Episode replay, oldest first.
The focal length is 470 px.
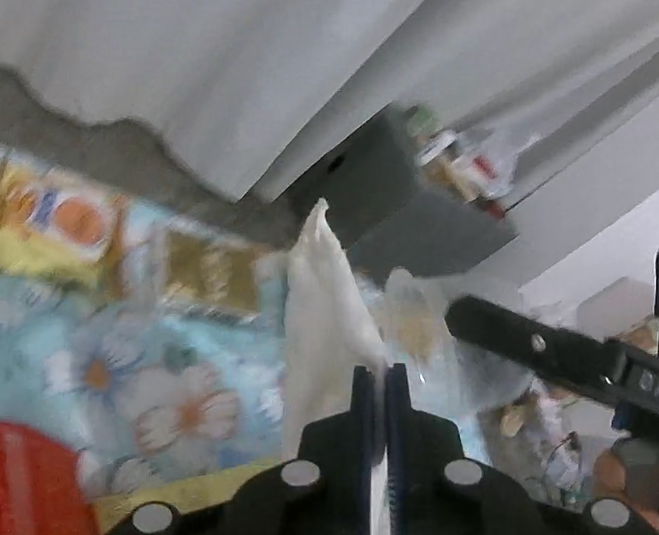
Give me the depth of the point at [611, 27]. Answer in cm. 114.0 centimeters
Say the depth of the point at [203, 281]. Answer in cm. 30.5 centimeters
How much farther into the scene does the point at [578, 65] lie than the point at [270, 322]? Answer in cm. 92.3 centimeters
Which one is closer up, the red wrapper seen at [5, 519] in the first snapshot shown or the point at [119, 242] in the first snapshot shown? The red wrapper seen at [5, 519] in the first snapshot shown
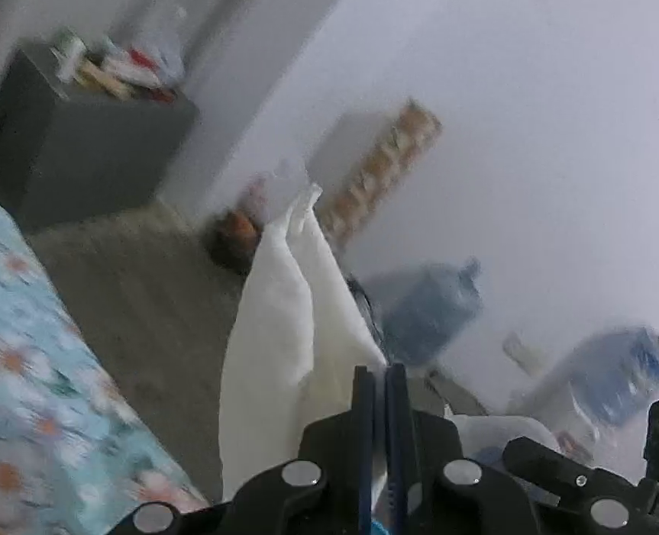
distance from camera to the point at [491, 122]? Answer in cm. 169.4 centimeters
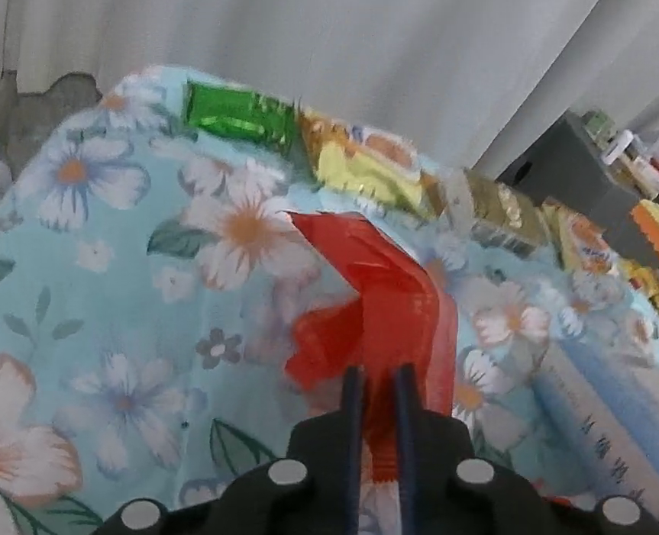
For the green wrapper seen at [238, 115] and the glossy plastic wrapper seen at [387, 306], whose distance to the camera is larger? The green wrapper
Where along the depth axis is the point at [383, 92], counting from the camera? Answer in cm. 110.4 centimeters
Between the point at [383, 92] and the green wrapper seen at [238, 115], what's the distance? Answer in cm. 91.1 centimeters
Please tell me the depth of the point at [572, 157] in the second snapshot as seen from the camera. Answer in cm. 160.3 centimeters
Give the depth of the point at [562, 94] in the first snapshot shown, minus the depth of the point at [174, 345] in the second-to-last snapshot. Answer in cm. 17.7 centimeters
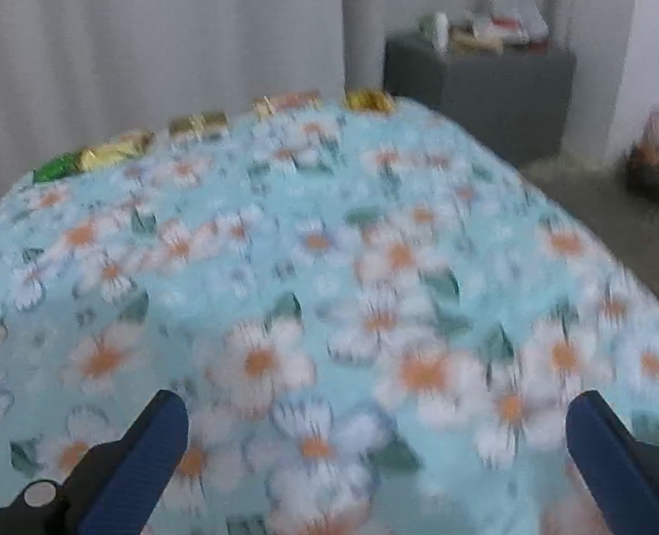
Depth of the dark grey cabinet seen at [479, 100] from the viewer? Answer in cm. 124.6 centimeters
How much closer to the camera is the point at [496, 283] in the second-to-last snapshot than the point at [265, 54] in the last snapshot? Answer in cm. 93.8 centimeters
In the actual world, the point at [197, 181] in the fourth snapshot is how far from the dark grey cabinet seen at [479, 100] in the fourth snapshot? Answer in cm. 104.4 centimeters
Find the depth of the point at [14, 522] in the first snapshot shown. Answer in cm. 13.3 centimeters
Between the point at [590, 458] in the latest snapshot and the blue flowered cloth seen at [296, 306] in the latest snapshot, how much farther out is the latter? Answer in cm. 21.5 centimeters
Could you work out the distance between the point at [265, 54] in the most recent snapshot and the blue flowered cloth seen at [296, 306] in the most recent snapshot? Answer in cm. 111.7 centimeters
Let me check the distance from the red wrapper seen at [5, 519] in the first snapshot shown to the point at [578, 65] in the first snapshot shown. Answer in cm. 164.5 centimeters
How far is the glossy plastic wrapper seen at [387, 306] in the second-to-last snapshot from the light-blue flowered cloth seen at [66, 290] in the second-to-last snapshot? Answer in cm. 12.1 centimeters
